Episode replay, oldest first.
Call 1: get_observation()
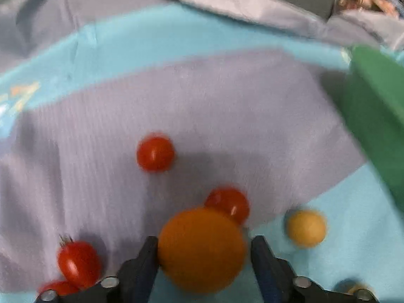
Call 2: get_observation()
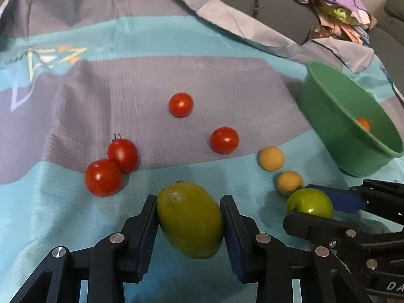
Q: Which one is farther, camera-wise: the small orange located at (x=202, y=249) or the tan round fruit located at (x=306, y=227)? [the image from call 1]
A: tan round fruit
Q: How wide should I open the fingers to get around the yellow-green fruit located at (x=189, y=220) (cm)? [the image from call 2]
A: 3.3
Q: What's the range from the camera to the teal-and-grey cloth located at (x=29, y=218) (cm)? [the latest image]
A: 10.2
